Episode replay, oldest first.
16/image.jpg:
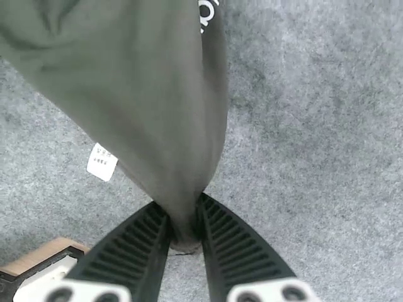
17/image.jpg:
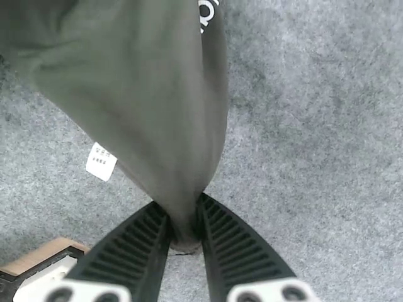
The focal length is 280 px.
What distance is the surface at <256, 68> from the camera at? 22.8 cm.
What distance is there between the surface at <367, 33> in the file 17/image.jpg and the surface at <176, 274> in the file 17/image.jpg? 26.7 cm.
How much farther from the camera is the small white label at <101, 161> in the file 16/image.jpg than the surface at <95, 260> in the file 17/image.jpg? 14.7 cm.
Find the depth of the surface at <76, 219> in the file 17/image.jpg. 24.6 cm.
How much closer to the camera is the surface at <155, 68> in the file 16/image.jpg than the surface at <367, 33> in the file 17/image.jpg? 8.2 cm.
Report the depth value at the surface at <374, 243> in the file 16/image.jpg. 28.4 cm.
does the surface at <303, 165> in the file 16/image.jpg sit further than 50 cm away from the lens No.
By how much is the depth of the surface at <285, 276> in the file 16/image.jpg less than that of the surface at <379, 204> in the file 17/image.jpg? 19.1 cm.
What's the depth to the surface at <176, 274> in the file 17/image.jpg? 27.0 cm.
